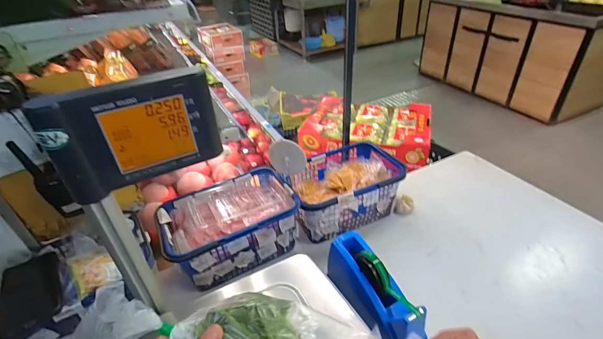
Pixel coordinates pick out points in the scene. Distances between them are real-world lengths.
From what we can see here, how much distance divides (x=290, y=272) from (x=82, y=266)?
34.8 centimetres

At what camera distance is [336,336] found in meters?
0.365

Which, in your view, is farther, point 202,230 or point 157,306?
point 202,230

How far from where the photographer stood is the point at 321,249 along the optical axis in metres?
0.756

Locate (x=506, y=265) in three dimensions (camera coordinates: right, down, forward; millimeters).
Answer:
(424, 200, 682)

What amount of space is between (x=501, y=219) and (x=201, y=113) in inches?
28.40

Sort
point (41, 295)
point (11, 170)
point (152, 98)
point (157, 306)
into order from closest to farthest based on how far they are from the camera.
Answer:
point (152, 98) → point (157, 306) → point (11, 170) → point (41, 295)

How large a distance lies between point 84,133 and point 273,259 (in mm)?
477

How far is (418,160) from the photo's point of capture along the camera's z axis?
120.1 cm

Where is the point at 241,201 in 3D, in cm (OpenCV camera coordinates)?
(-13.3, 6.9, 72.4)

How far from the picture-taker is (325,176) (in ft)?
2.801

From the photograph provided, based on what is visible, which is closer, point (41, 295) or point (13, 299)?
point (13, 299)

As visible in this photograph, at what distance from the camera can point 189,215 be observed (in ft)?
2.317

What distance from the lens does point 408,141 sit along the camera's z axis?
1.212 metres

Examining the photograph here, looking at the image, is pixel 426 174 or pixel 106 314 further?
pixel 426 174

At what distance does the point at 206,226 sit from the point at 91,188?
338mm

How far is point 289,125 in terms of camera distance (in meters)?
2.432

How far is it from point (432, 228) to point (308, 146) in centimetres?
64.9

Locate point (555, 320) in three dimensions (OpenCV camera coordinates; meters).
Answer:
(0.474, 0.283, 0.616)

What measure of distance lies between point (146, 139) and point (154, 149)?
0.050 ft

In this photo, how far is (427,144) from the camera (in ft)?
3.878

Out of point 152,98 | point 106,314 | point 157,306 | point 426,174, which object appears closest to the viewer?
point 106,314

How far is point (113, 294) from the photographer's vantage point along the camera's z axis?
1.035 feet
